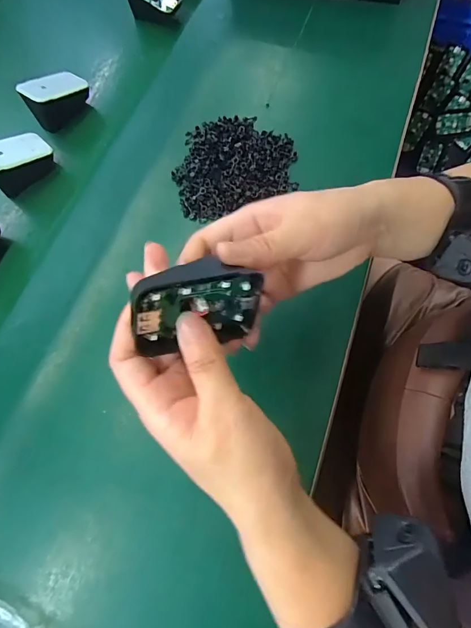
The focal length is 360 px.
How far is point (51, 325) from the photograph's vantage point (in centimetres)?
32.4

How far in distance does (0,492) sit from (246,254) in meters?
0.264

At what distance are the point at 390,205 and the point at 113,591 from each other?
0.324m

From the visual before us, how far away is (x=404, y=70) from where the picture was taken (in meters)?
0.458

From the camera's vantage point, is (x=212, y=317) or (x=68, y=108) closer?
(x=212, y=317)

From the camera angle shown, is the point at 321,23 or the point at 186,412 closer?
the point at 186,412

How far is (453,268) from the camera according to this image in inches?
9.91

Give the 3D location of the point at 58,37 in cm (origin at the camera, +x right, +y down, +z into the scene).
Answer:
(-33.8, -52.8, 68.8)

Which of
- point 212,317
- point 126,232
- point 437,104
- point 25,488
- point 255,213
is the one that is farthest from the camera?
point 437,104

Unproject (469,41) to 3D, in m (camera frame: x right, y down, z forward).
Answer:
(0.536, -0.625, 0.827)

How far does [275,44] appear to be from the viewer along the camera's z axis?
0.440 meters

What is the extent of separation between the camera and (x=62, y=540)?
261mm

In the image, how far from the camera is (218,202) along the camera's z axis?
35.7cm

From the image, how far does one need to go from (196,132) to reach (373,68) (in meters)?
0.254

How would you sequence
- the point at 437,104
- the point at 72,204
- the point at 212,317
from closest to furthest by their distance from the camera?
the point at 212,317 → the point at 72,204 → the point at 437,104

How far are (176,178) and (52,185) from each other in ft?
0.476

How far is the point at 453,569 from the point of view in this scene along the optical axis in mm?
289

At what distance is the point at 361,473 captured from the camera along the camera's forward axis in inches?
14.86

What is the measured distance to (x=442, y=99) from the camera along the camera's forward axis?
0.626 m

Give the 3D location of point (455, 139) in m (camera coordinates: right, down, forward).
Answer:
(0.389, -0.310, 0.638)

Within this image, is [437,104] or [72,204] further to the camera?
[437,104]

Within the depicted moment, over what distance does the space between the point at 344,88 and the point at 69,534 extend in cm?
54.9

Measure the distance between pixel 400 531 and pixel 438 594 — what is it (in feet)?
0.111
